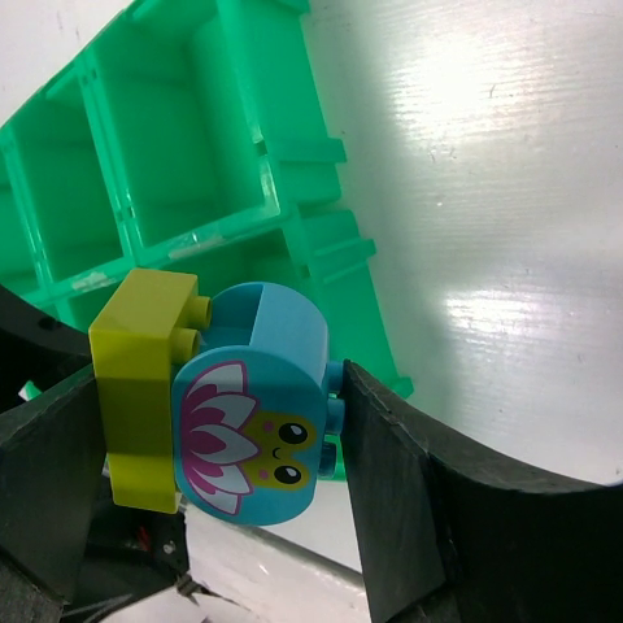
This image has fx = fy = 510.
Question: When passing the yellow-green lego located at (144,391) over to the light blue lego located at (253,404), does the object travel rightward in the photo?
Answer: yes

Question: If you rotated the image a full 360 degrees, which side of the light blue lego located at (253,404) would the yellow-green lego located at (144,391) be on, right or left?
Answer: left

